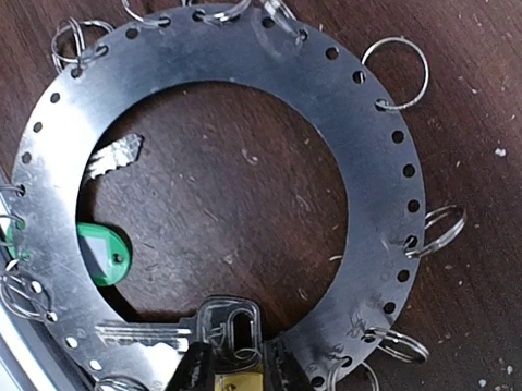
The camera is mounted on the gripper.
[request] To slide the green-tagged key at (104, 249) away from the centre of the photo, which side of it should you push on, left or right?
[reply] right
[request] Between the green-tagged key at (104, 249) and the yellow tag at (242, 386), which has the smaller pixel column number, counting from the image's left edge: the green-tagged key at (104, 249) or the yellow tag at (242, 386)?
[reply] the green-tagged key
[request] For a loop over y counting down from height-1 in top-left-origin pixel coordinates, which is reached first, the yellow tag at (242, 386) or the green-tagged key at (104, 249)?
[reply] the yellow tag
[request] If you cropped rows off the bottom of the photo one at a time, which of the green-tagged key at (104, 249) or the yellow tag at (242, 386) would disappear first?
[reply] the yellow tag
